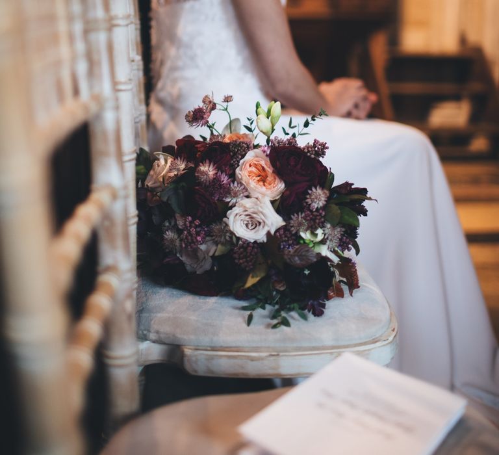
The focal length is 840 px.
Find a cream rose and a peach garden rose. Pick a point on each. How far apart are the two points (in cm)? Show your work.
Cream rose: pixel (253, 219), depth ~ 120.5 cm
Peach garden rose: pixel (259, 175), depth ~ 123.7 cm
Offset across the image ~ 6.5 cm
Depth offset = 123.7 - 120.5 = 3.2 cm
Straight-line distance = sqrt(offset across the image**2 + depth offset**2) = sqrt(6.5**2 + 3.2**2) = 7.2 cm
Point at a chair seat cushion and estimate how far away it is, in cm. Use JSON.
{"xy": [232, 329], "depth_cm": 118.8}
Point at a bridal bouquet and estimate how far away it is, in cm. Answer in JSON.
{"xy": [248, 214], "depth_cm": 120.7}
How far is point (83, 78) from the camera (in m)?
0.955
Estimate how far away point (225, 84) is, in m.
1.808
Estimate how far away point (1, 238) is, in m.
0.750
